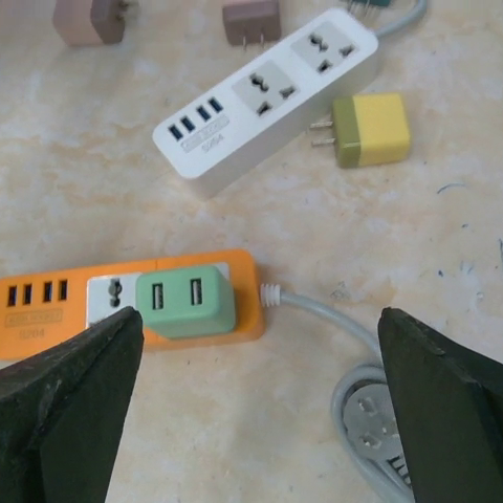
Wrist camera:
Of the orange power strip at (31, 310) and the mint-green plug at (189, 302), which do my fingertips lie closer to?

The mint-green plug.

